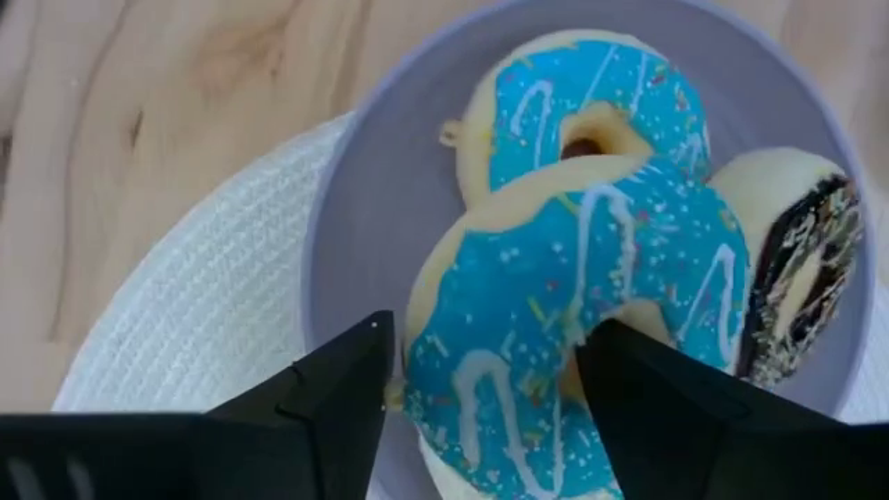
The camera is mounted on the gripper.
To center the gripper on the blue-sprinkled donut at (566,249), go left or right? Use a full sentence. With respect to the fingers, the blue-sprinkled donut at (566,249) is located on the right.
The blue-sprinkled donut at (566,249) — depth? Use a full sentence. The estimated depth of the blue-sprinkled donut at (566,249) from the camera is 8.8 centimetres.
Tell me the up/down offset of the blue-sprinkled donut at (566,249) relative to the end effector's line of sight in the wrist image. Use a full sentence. Seen from the wrist camera, the blue-sprinkled donut at (566,249) sits off the gripper axis vertically, at 2.6 centimetres up.
